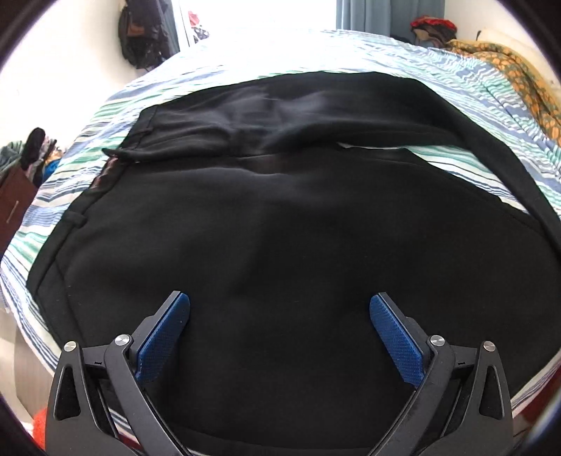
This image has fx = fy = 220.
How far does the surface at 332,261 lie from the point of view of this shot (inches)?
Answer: approximately 5.0 in
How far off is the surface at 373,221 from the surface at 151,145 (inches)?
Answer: approximately 8.9 in
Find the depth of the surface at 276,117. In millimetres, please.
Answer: approximately 189 mm
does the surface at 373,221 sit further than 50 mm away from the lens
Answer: yes
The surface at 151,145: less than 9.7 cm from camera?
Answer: no
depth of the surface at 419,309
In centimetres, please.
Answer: approximately 10.6 cm
